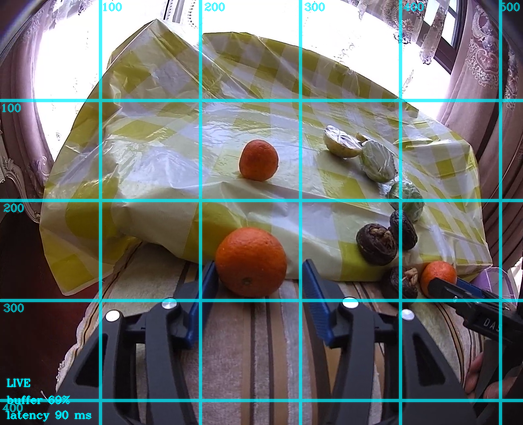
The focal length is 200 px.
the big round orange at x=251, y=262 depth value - 9.7 centimeters
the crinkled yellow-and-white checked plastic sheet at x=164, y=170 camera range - 13.3 centimeters
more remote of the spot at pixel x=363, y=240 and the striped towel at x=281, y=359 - the spot at pixel x=363, y=240
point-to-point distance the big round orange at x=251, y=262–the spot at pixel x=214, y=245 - 3.6 centimeters
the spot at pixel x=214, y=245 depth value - 12.3 centimeters
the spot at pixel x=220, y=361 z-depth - 7.9 centimeters
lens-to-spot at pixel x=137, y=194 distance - 11.0 centimeters
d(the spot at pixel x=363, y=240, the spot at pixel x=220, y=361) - 13.3 centimeters
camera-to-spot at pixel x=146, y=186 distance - 11.6 centimeters
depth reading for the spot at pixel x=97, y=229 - 10.9 centimeters
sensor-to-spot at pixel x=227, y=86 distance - 35.0 centimeters
